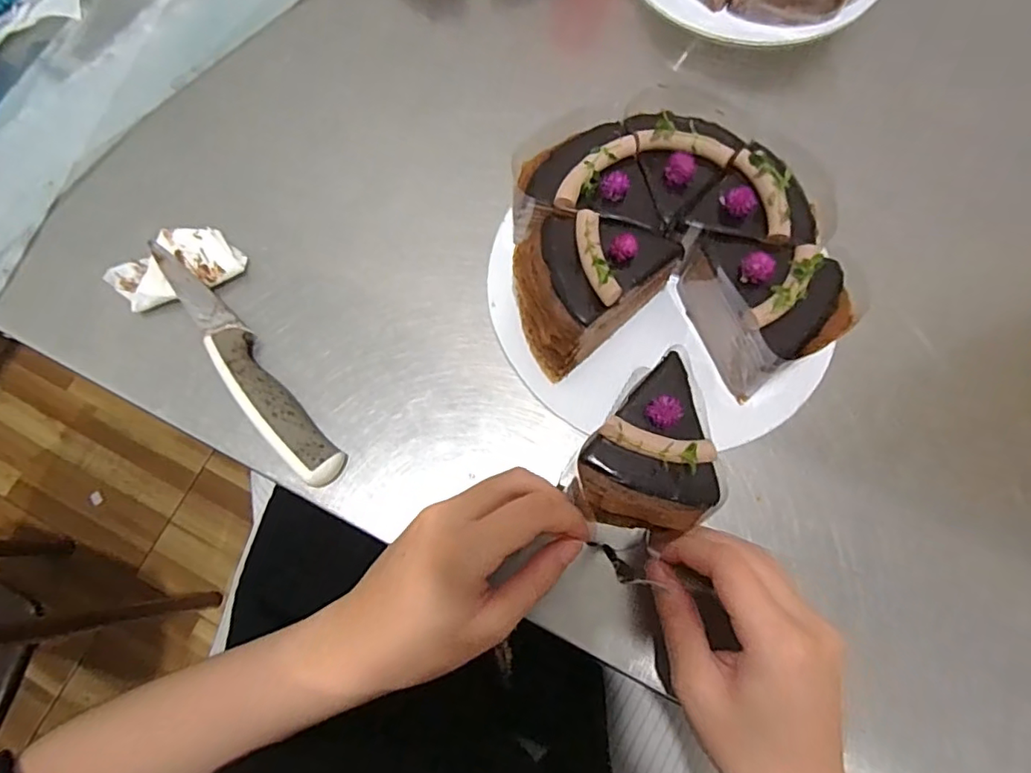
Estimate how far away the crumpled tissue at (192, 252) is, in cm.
37.0
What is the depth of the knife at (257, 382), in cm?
34.8
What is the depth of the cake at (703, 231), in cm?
33.7
